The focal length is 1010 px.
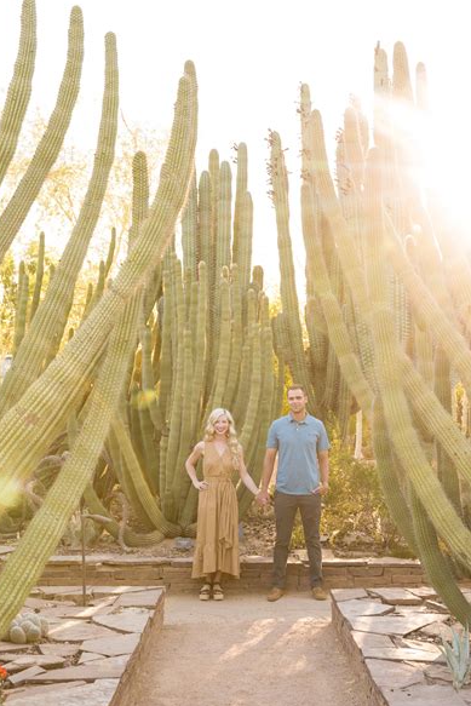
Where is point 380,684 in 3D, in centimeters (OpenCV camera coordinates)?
(72, 164, 503)

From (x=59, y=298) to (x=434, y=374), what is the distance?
2319 mm

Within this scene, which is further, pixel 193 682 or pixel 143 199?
pixel 193 682

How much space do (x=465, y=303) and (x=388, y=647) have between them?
2.02 meters

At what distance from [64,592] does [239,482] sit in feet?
8.71

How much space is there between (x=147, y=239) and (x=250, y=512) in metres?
7.08

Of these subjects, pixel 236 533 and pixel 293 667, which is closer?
pixel 293 667

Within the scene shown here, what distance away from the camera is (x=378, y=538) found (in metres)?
9.73

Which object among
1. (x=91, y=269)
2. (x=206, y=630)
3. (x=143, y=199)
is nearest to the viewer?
(x=143, y=199)

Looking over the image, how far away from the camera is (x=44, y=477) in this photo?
10.9 m

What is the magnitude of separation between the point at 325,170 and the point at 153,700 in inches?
126

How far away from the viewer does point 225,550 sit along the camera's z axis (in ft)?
28.1

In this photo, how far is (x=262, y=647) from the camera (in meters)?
6.91

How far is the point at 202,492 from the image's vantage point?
28.3 feet

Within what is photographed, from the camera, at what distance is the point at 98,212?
508 centimetres

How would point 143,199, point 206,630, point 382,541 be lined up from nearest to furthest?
point 143,199
point 206,630
point 382,541

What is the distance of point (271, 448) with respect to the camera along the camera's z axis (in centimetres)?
853

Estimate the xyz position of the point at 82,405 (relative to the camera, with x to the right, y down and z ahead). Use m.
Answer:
(-1.69, 0.57, 11.22)

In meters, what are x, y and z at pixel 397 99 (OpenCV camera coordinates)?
(0.97, -1.51, 5.98)

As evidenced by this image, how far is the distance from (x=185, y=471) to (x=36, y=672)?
4.68 meters

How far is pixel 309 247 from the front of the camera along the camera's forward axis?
7684 mm

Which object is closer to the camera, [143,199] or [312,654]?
[143,199]

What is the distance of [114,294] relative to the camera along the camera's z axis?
450 cm
